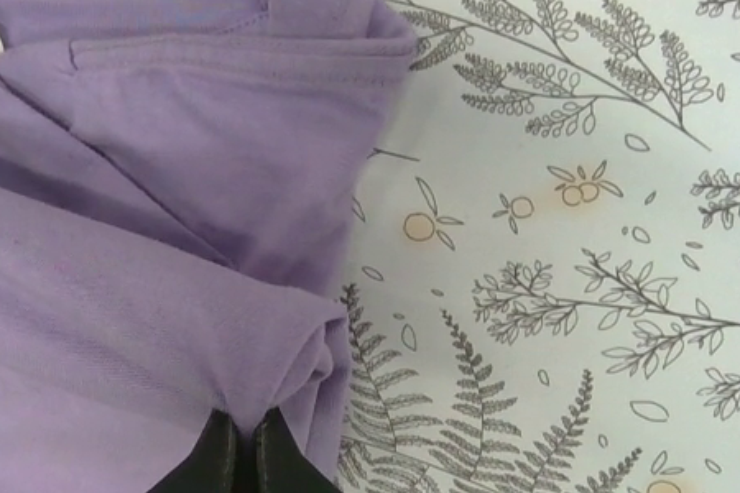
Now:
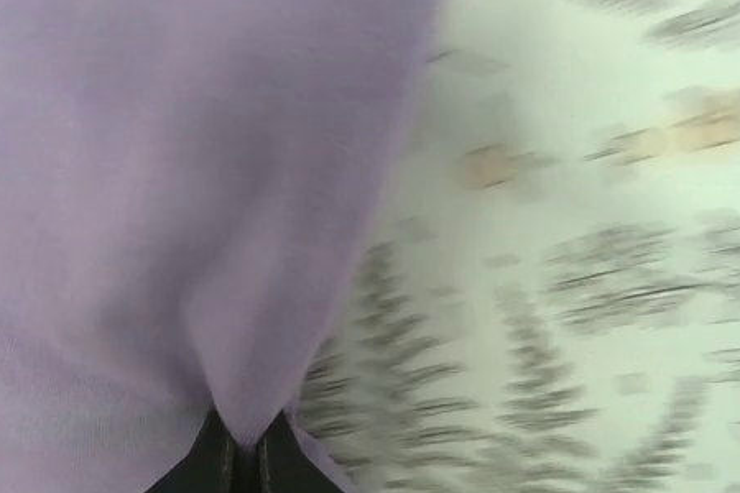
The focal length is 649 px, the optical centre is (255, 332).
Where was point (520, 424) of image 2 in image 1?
[466, 411]
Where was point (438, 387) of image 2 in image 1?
[401, 386]
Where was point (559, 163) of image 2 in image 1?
[469, 222]
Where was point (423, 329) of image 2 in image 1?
[384, 345]
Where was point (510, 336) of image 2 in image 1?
[454, 345]
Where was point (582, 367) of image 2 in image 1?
[506, 366]
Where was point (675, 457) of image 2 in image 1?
[586, 431]
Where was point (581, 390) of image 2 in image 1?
[506, 384]
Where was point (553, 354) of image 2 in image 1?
[482, 358]
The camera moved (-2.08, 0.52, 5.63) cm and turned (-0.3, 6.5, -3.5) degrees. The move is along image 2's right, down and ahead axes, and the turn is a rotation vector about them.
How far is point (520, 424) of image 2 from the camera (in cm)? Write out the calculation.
Match in image 1: (466, 411)
Lens distortion: small
Without the rotation = (466, 411) rotated by (0.3, -6.5, 3.5) degrees = (382, 415)
Disparity in x = 382 - 520 = -138 px
Pixels from centre = 382 - 255 = 127 px
Depth = (focal length * move right - pixels from centre * move ahead) / disparity = (649 * (-2.08) - 127 * 5.63) / (-138) = (-1349.92 - 715.01) / (-138) = -2064.93 / (-138) = 15.0 cm
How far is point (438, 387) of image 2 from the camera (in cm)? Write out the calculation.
Match in image 1: (401, 386)
Lens distortion: small
Without the rotation = (401, 386) rotated by (0.3, -6.5, 3.5) degrees = (322, 388)
Disparity in x = 322 - 438 = -116 px
Pixels from centre = 322 - 255 = 67 px
Depth = (focal length * move right - pixels from centre * move ahead) / disparity = (649 * (-2.08) - 67 * 5.63) / (-116) = (-1349.92 - 377.21) / (-116) = -1727.13 / (-116) = 14.9 cm
